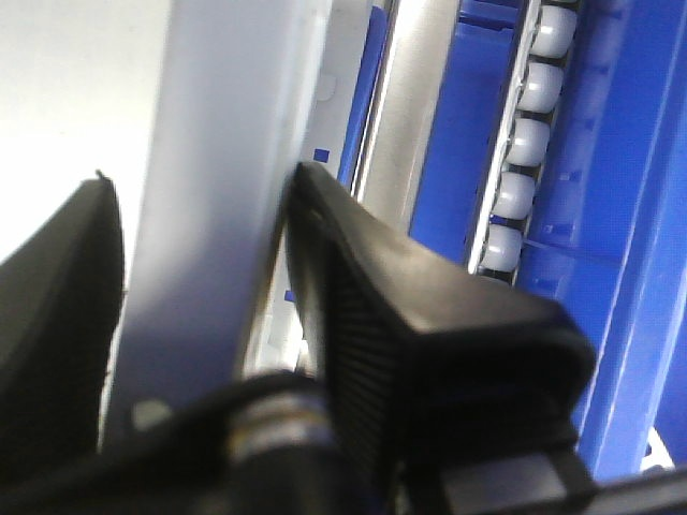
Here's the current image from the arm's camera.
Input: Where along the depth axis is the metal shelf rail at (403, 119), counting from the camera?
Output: around 27.2 cm
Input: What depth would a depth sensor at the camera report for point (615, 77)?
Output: around 26.1 cm
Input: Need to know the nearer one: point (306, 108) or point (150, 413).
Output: point (150, 413)
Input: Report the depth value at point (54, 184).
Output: around 27.3 cm
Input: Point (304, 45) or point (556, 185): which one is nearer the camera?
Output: point (304, 45)
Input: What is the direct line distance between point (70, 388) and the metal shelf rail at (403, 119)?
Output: around 22.1 cm
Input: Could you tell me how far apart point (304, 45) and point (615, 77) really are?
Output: around 22.3 cm
